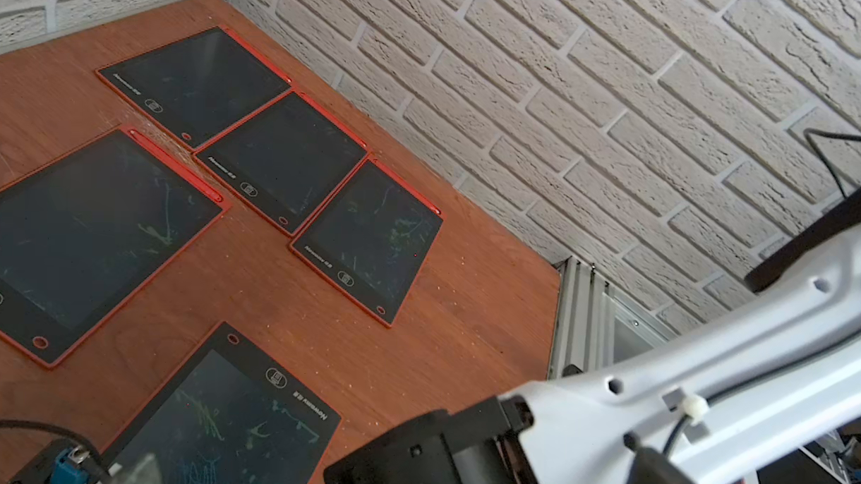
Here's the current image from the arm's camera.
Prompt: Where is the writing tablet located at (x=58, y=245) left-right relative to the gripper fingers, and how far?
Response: 12 in left

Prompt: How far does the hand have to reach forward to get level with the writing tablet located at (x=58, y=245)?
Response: Approx. 11 in

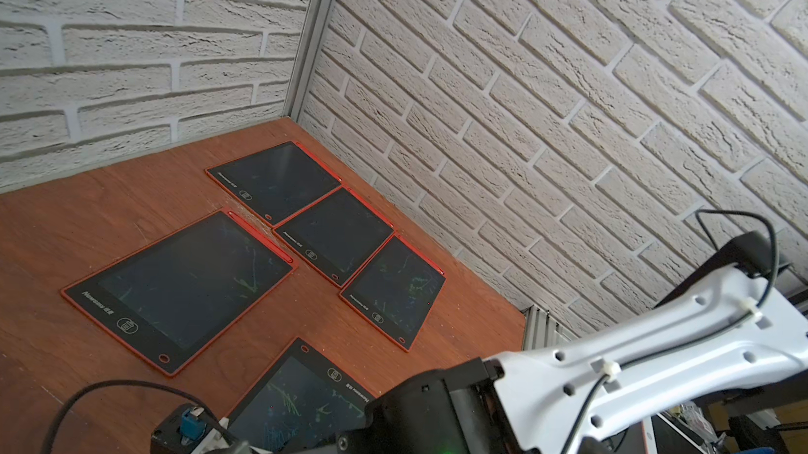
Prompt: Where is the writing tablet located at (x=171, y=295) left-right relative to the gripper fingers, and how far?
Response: 12 in left

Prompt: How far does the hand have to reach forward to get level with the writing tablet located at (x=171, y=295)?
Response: Approx. 11 in

